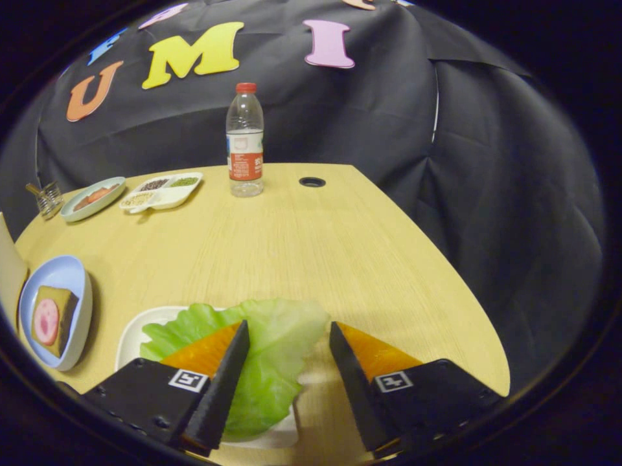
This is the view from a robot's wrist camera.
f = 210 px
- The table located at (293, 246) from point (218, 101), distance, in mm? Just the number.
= 594
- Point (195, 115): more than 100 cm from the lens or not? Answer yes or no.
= No
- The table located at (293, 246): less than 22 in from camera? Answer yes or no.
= Yes
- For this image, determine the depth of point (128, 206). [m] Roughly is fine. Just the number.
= 0.28
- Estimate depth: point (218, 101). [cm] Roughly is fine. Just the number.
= 47
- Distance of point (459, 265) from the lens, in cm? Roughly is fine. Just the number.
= 57
